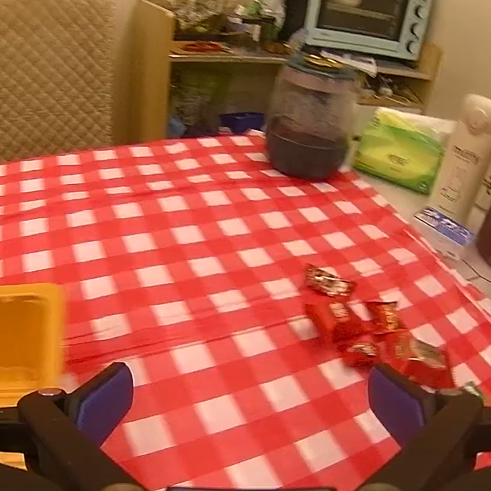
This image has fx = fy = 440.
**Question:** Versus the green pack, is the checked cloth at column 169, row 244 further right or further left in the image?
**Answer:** left

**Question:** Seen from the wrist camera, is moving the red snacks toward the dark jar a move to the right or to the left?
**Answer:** left

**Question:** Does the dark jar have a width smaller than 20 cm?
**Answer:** yes

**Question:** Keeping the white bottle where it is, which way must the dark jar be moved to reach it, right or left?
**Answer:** right

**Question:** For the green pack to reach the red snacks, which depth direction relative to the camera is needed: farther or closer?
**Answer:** closer

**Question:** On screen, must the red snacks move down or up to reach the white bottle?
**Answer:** up

